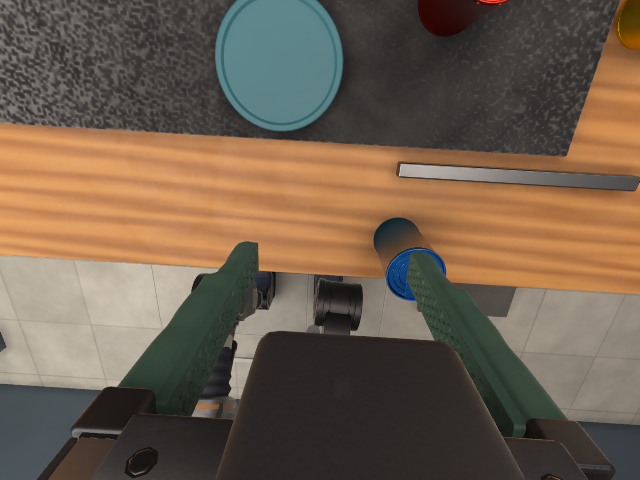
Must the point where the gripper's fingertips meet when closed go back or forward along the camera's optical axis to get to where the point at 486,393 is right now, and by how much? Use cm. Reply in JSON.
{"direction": "back", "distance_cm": 8.4}

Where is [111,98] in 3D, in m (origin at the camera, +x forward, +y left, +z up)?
(0.273, 0.183, 0.124)

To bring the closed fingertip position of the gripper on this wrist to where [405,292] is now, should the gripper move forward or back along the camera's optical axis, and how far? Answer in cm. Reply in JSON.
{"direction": "forward", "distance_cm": 8.9}

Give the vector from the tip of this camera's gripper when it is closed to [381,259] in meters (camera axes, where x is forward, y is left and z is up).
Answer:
(0.109, -0.048, -0.006)

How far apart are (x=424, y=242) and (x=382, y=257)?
3.8 cm

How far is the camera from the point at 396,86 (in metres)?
0.26

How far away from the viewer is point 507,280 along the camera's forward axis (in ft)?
1.11

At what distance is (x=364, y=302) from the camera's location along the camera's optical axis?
1217 mm

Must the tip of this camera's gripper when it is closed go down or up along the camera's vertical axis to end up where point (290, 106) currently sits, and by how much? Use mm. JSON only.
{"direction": "up", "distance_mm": 125}

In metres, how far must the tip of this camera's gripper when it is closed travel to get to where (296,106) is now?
0.16

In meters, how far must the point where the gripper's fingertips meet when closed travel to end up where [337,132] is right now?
0.15

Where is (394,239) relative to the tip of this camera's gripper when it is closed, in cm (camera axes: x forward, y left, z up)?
(10.2, -5.8, 1.2)

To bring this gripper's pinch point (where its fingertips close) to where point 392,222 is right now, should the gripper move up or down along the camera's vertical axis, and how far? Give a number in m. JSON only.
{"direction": "up", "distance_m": 0.029}

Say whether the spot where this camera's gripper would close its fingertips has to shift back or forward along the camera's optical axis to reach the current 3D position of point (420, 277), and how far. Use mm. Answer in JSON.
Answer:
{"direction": "back", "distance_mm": 22}

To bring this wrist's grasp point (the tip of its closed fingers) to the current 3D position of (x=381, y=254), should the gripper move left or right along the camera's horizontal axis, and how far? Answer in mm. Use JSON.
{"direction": "right", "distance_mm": 48}

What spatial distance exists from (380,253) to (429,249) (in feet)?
0.17

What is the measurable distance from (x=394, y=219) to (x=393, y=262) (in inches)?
2.93

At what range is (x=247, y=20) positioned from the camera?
0.24 meters

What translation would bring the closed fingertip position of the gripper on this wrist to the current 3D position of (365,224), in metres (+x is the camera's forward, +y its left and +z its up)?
(0.150, -0.039, 0.027)

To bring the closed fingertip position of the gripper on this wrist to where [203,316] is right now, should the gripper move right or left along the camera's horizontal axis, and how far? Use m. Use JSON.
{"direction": "left", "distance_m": 0.046}
